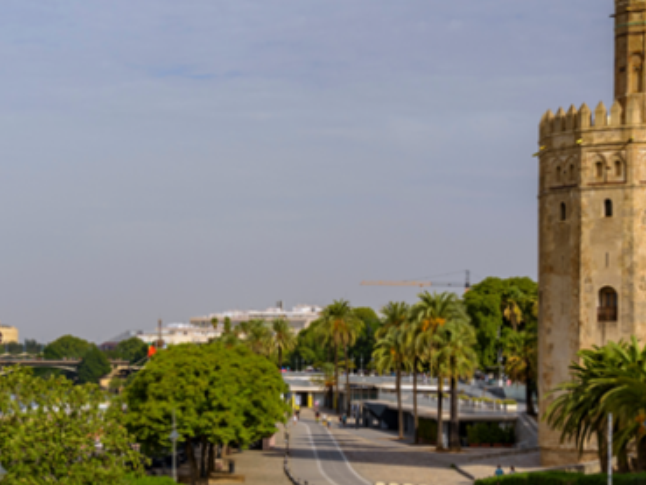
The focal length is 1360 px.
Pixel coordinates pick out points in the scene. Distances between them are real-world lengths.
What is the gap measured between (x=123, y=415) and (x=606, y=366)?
17668 mm

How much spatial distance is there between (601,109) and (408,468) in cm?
2306

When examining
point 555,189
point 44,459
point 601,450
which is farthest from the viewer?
point 555,189

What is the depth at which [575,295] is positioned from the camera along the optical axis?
63127mm

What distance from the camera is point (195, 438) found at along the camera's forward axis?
68592mm

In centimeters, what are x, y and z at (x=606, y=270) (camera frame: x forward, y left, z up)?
(6242, -1312, -129)

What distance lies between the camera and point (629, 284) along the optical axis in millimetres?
61939

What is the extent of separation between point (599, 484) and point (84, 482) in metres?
17.0

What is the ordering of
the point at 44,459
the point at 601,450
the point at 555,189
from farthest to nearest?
1. the point at 555,189
2. the point at 601,450
3. the point at 44,459

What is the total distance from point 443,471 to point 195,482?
12832 mm

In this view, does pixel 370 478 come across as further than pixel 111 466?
Yes

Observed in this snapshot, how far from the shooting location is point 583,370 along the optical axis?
175 ft

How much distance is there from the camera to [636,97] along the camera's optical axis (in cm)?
6251

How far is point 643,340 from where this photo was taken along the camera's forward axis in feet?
203

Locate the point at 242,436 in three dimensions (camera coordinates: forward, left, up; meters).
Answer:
(67.72, 4.00, -9.66)

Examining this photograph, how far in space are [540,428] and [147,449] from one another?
776 inches

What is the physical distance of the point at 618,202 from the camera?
62324 mm

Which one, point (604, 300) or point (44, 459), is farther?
point (604, 300)

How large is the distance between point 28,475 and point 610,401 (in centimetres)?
1906

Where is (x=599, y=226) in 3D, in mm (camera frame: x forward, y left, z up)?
(62613, -12837, 731)

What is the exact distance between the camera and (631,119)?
204ft

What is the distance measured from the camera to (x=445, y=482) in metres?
64.7

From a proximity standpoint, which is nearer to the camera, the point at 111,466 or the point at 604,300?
the point at 111,466
